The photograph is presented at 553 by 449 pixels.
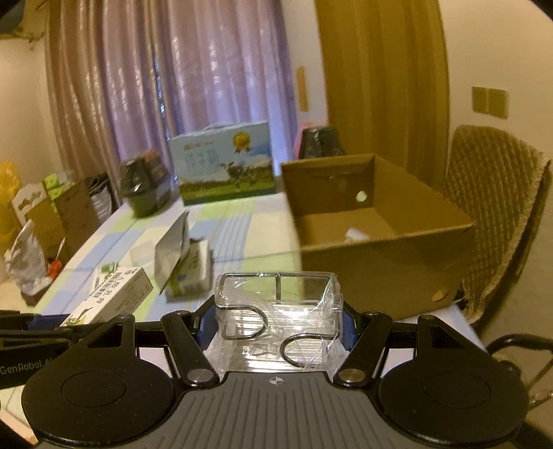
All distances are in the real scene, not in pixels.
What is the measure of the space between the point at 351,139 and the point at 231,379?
34.28 inches

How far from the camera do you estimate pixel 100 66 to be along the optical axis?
115.3 centimetres

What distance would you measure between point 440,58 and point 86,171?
7.478 feet

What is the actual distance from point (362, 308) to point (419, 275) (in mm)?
77

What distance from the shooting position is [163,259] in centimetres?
38.3

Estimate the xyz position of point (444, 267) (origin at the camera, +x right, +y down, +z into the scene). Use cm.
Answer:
(19.7, 3.4, 25.6)

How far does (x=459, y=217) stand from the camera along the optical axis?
0.260 meters

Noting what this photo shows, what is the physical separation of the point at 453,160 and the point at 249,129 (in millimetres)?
693

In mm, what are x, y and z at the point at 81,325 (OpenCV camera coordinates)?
(-130, 58, 130)

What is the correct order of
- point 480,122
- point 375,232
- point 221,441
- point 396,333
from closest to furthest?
point 221,441, point 396,333, point 375,232, point 480,122

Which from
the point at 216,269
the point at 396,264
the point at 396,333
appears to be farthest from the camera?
the point at 216,269

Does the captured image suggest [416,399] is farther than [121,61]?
No

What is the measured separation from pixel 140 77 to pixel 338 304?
178.0cm

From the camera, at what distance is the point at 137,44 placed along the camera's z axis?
1116 millimetres

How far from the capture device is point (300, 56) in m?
0.981

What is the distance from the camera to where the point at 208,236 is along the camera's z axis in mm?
555

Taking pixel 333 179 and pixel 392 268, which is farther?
pixel 333 179

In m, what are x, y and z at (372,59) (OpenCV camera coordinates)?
(0.315, -0.589, 0.655)

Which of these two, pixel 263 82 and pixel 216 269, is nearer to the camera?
pixel 216 269

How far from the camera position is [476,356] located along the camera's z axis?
2.10 inches

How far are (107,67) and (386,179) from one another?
1833mm

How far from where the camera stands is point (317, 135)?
598 mm

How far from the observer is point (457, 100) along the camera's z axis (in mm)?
670
